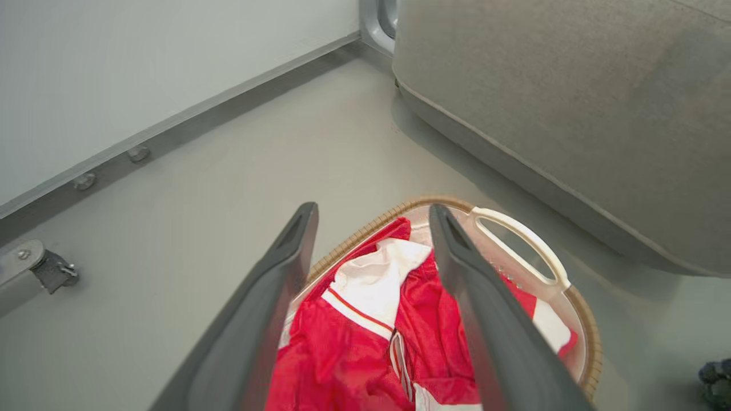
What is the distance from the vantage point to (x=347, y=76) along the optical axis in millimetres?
630

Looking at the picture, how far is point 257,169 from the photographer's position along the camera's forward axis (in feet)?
1.571

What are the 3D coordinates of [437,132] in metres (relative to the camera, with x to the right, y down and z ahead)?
(0.138, -0.165, 0.546)

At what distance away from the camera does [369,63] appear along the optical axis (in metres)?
0.662

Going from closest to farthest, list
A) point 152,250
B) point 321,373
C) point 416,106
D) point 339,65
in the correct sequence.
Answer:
1. point 321,373
2. point 152,250
3. point 416,106
4. point 339,65

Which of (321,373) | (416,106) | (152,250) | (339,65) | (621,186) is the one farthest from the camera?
(339,65)

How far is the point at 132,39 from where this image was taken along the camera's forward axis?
0.401 metres

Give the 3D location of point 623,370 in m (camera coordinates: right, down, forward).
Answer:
(0.316, 0.191, 0.328)

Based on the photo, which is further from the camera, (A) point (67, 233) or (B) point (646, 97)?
(A) point (67, 233)

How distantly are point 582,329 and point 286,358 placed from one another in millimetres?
262

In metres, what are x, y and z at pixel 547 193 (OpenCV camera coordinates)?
(0.264, -0.034, 0.406)

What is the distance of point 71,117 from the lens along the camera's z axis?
40.7 centimetres

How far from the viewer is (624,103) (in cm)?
26.4

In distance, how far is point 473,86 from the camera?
380 mm

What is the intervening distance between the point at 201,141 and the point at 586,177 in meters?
0.600

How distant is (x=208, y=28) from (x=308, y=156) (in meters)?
0.270

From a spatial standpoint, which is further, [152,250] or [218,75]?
[218,75]

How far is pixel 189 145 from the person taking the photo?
49.8cm

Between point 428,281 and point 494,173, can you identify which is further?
point 494,173

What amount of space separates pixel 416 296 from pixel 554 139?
0.260 m

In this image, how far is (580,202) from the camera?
14.23 inches

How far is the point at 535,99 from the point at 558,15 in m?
0.088

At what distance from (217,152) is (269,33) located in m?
0.253
